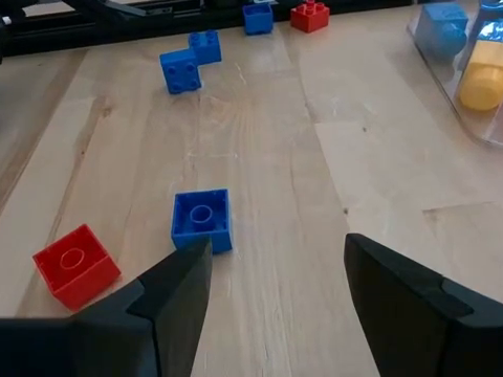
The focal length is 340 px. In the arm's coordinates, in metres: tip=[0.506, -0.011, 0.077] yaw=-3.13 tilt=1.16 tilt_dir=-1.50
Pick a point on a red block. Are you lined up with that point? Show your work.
Red block: at (77, 267)
Going straight down, the gripper lands at: (290, 342)
Error right in the picture ≈ -0.109 m
Error up in the picture ≈ 0.033 m
Picture right, in the arm's axes = (cos(yaw), sin(yaw)) = (cos(-3.13), sin(-3.13)) = (-1.000, -0.012)
Picture up, in the arm's axes = (-sin(yaw), cos(yaw)) = (0.012, -1.000)
Move = error right × picture right + error up × picture up = -0.109 × (-1.000, -0.012) + 0.033 × (0.012, -1.000) = (0.109, -0.032) m
New position = tip + move = (0.506, -0.011) + (0.109, -0.032) = (0.615, -0.043) m
Length of the move = √(0.109² + (-0.032)²) = 0.114 m
Lined up (within 0.02 m)? 0.114 ≥ 0.02, so no
